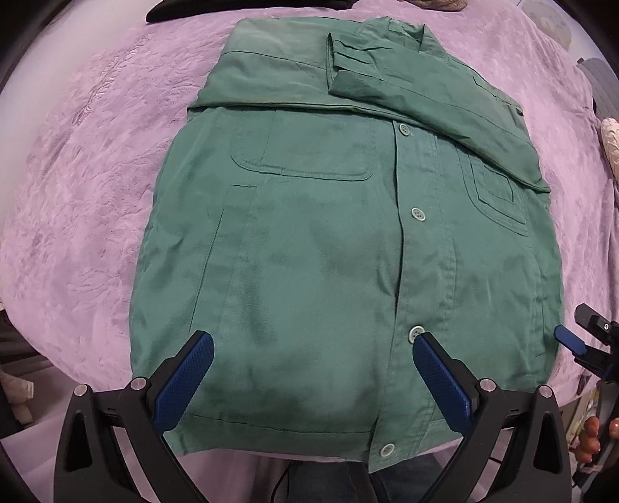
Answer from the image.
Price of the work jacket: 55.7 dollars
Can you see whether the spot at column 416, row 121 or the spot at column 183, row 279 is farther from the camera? spot at column 416, row 121
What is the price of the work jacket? 55.7 dollars
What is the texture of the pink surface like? It looks soft and fuzzy, with a plush, uneven pile.
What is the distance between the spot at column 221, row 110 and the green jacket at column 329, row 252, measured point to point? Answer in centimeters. 18.6
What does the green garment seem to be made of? Woven fabric
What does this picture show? A green button-up garment lies partly folded on a fuzzy pink surface, with black gripper fingers with blue pads in the foreground.
